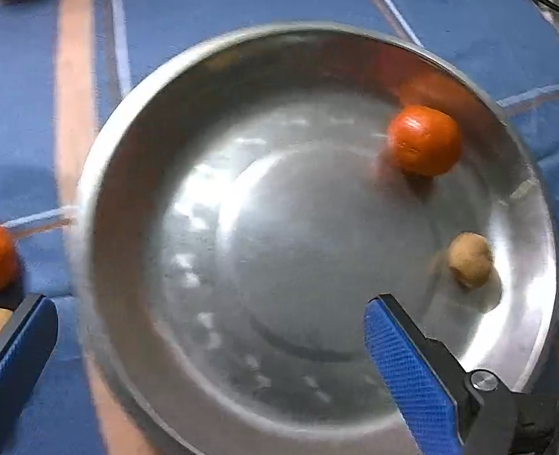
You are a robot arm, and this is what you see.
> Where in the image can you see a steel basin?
x=526, y=365
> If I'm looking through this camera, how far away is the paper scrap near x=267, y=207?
Not in view.
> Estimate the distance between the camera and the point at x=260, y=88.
0.207 m.
